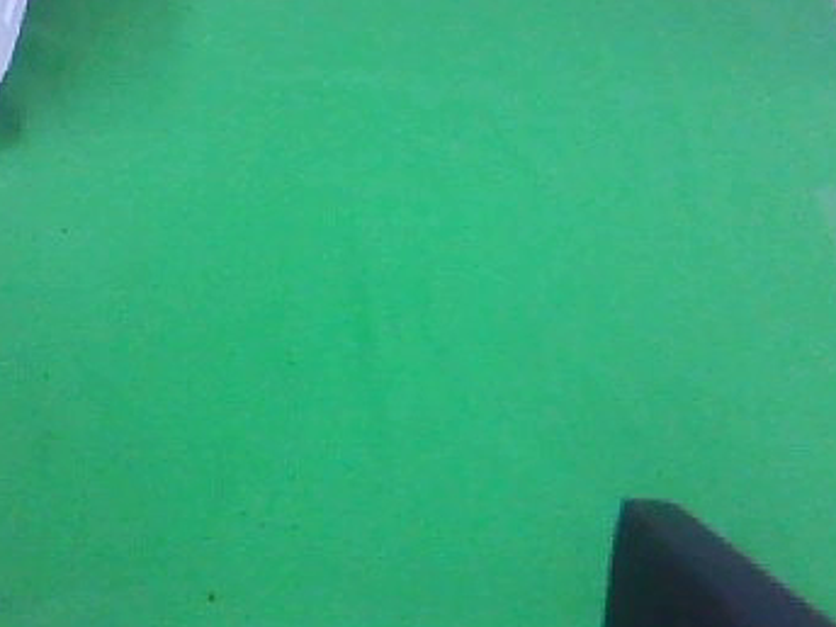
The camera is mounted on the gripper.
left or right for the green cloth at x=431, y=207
Right
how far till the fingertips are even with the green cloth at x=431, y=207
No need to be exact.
About 38 cm
